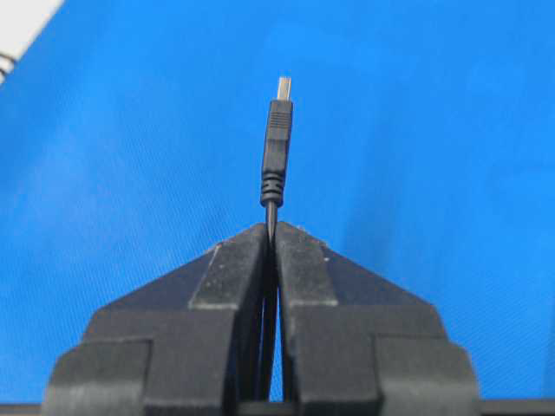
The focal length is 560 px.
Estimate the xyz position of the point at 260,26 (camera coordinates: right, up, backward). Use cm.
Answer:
(-0.7, 9.5, -28.3)

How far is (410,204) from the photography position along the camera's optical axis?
0.237 metres

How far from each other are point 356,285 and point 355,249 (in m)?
0.124

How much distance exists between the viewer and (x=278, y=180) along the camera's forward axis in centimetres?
14.4

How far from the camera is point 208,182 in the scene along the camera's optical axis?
0.241m

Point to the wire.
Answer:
(275, 147)

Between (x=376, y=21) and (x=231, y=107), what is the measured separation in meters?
0.091

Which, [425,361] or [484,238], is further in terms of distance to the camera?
[484,238]

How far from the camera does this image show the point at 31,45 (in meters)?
0.276

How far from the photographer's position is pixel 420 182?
0.242 meters

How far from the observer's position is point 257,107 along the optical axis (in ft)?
0.851

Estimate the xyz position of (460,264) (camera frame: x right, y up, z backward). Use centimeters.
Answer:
(7.5, -2.0, -22.5)

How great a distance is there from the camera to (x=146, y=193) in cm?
23.8

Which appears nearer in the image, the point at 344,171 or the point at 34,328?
the point at 34,328

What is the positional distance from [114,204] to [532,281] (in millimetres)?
172

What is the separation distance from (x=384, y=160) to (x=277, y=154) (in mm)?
112

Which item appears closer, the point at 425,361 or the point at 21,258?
the point at 425,361

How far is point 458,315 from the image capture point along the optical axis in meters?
0.215
